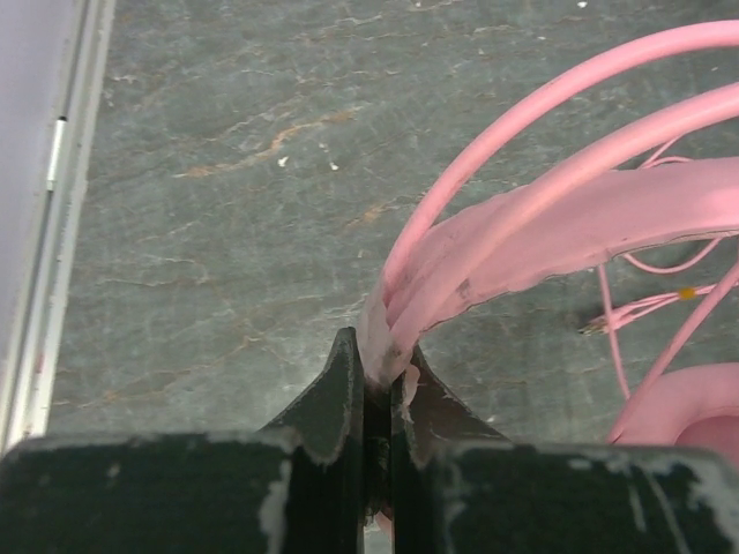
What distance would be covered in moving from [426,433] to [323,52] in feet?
1.545

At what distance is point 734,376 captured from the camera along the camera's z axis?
0.192 m

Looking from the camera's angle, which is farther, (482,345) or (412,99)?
(412,99)

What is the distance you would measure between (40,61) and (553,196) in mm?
596

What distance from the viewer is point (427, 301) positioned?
0.099 m

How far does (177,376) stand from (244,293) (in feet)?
0.291

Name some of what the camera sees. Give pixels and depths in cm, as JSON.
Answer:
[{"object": "pink headset", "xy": [721, 433], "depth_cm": 18.8}]

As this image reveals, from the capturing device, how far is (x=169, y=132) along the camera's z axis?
0.473 metres

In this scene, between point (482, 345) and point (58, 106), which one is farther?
point (58, 106)

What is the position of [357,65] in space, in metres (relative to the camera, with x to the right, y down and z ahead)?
(-0.011, -0.201, 0.474)

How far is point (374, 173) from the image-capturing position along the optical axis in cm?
45.0

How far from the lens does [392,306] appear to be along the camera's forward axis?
0.108m

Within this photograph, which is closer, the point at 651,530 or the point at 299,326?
the point at 651,530

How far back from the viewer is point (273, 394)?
1.364 feet

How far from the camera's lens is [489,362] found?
0.408 metres

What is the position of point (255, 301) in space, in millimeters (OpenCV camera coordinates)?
(-97, 21, 433)

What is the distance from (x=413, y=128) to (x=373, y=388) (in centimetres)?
39.0

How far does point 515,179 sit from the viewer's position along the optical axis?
439mm
